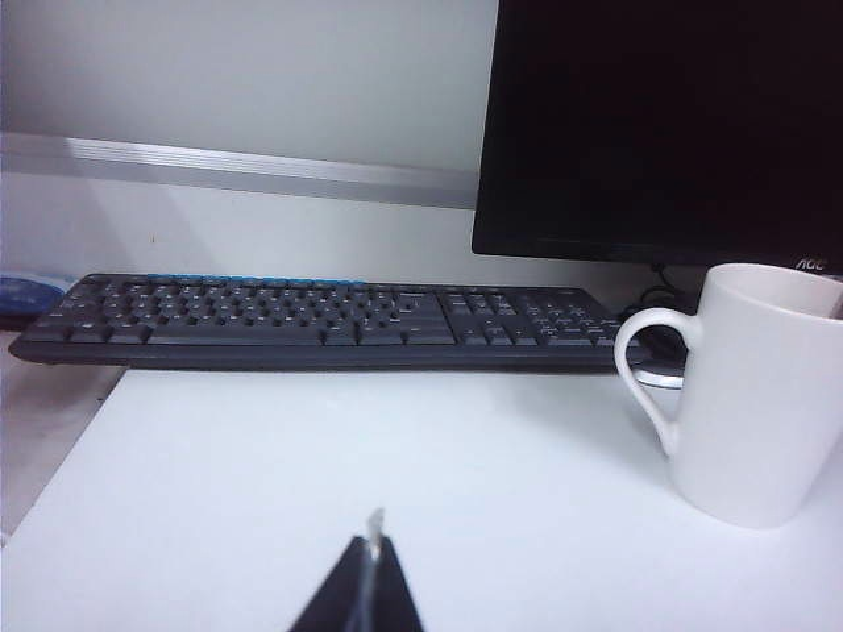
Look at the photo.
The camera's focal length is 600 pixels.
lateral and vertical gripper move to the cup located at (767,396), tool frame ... right: 167 mm, down: 93 mm
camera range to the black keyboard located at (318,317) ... 451 mm
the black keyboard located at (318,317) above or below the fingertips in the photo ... above
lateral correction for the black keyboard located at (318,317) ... left
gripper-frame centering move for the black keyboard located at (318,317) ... left: 80 mm, down: 139 mm
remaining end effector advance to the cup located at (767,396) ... 169 mm
